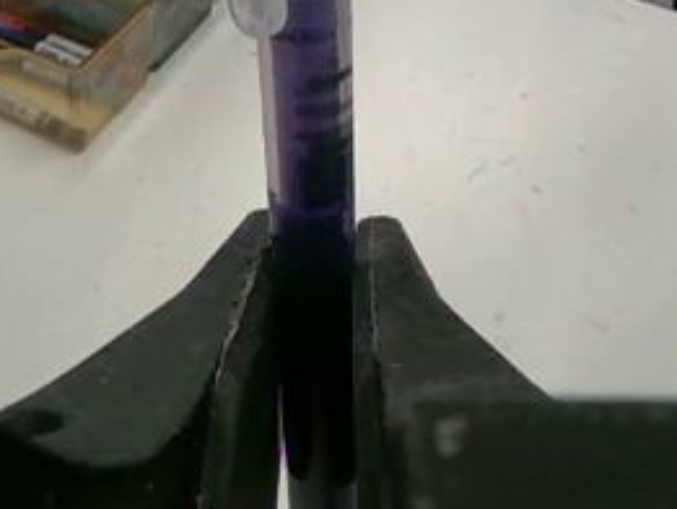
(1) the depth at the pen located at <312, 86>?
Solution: That's 10.4 cm.
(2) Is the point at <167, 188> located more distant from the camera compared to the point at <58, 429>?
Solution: Yep
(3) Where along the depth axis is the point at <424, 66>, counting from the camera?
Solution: Looks like 65.3 cm.
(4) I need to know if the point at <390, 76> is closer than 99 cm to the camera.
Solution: Yep
